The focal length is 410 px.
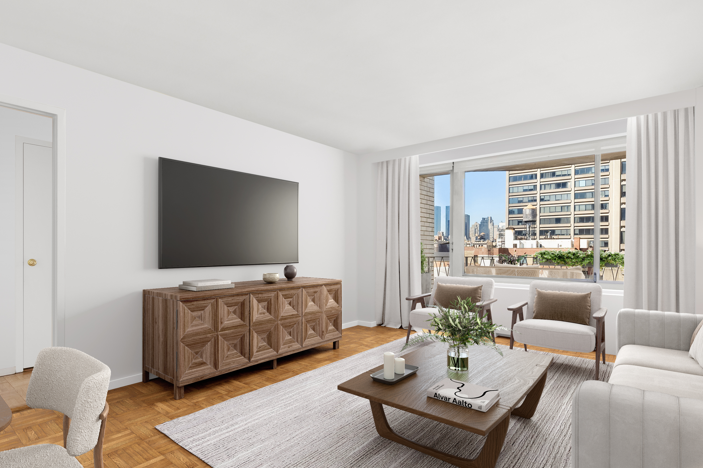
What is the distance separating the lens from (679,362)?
2.69m

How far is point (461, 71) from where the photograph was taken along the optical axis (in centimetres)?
338

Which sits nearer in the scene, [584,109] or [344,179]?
[584,109]

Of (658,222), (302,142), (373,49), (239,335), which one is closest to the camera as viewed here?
(373,49)

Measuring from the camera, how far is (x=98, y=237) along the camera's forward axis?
322 cm

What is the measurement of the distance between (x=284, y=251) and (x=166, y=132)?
1836 millimetres

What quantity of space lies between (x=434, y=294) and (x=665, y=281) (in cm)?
223

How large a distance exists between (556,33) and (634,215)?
243cm

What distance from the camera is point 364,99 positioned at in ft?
13.0

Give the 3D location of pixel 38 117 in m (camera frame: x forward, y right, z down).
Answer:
(3.63, -2.91, -1.07)

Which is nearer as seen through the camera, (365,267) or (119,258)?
(119,258)

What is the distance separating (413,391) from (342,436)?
58 centimetres

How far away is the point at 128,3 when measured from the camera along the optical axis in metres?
2.35

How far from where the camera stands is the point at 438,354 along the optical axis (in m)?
3.10

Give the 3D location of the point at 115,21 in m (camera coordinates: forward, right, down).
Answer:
(2.52, -1.49, -1.32)

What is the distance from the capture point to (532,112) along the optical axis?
442cm

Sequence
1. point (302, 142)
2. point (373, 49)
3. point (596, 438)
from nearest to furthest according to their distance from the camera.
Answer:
point (596, 438) → point (373, 49) → point (302, 142)

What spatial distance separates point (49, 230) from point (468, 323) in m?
3.84

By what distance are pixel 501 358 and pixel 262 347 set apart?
2.10 metres

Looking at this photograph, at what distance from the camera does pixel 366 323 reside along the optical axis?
5.99 m

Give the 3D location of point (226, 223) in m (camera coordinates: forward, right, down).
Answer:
(4.11, -1.31, -0.09)

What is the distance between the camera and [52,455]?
1.28 m

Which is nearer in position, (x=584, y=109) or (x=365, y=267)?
(x=584, y=109)
